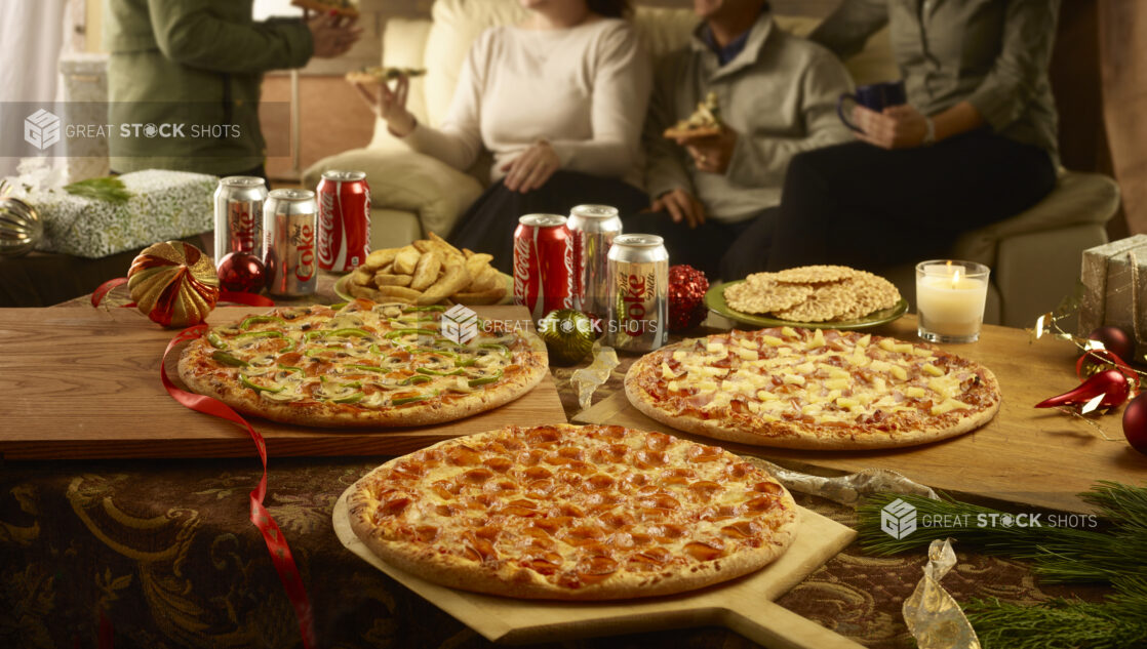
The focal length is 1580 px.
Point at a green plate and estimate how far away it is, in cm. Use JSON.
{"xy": [765, 321], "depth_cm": 176.7}
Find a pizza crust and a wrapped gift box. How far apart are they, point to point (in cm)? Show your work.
Pizza crust: at (530, 579), depth ≈ 121.8 cm
Wrapped gift box: at (126, 218), depth ≈ 222.9 cm
Offset across the image ≈ 68.9 cm
Depth offset = 222.9 - 121.8 = 101.1 cm
Total distance = sqrt(offset across the image^2 + depth offset^2) = sqrt(68.9^2 + 101.1^2) = 122.3 cm
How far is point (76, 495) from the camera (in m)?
1.39
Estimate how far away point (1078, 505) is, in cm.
135.8
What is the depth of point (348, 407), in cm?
146.1
